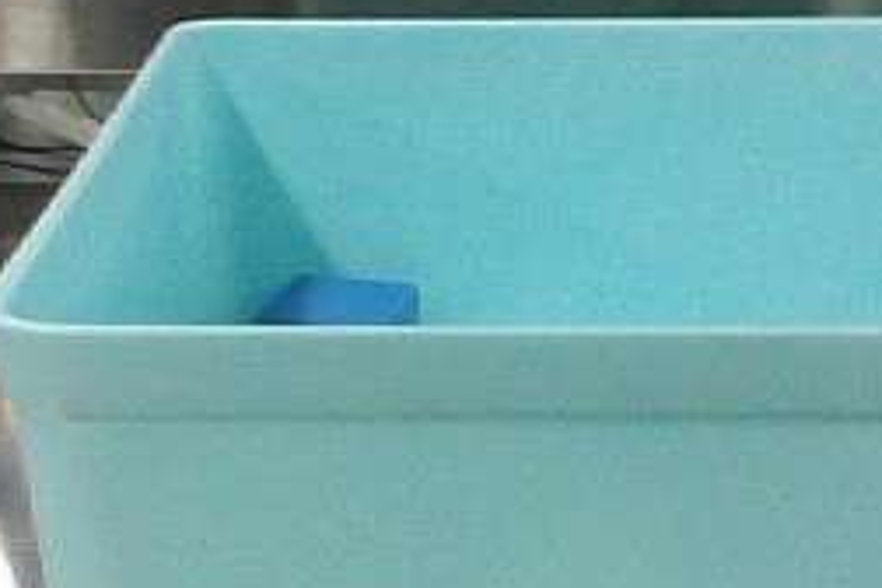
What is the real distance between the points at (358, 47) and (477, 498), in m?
0.24
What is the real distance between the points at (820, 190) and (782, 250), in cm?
1.9
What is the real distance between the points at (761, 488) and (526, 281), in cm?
23.4
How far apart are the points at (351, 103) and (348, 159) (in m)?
0.01
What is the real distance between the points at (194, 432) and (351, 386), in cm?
2.5
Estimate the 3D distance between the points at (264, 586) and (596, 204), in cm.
23.9
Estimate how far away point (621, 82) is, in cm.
46.8
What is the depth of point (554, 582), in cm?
27.0
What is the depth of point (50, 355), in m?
0.25
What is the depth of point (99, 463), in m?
0.26
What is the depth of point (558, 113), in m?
0.47
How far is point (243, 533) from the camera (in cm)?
26.6
